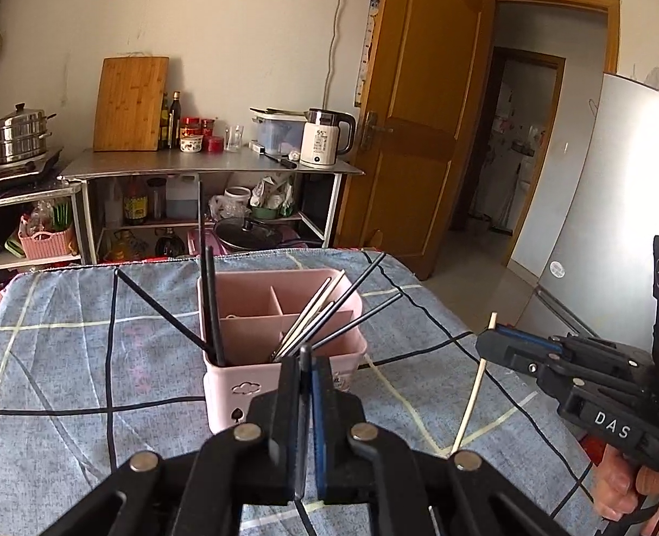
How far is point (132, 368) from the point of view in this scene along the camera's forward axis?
1.093 feet

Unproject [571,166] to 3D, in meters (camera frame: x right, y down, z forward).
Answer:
(2.018, -0.851, 2.138)

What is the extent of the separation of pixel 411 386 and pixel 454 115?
166.3cm

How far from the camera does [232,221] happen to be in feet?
4.724

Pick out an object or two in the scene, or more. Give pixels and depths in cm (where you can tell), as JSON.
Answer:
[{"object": "tablecloth", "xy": [53, 395], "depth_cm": 26.1}, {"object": "kettle", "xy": [323, 137], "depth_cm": 125.4}, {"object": "pale wooden chopstick", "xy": [473, 396]}, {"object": "cutting board", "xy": [131, 104], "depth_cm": 113.9}, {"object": "black chopstick", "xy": [304, 354]}, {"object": "fridge", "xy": [634, 210]}]

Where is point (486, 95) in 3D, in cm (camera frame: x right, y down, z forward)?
(159.6, -171.3, 275.5)

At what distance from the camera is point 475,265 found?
8.833ft

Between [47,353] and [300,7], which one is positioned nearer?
[47,353]

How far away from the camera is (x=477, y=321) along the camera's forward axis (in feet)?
6.298

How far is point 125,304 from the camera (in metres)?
0.429

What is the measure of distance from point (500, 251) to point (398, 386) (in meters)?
3.266

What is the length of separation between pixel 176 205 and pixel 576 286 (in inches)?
63.95

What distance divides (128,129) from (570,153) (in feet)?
9.989

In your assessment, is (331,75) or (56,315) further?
(331,75)

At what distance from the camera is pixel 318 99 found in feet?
5.266

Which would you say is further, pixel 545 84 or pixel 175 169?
pixel 545 84

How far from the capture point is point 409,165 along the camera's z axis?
164.8cm

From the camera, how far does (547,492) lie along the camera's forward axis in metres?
0.271
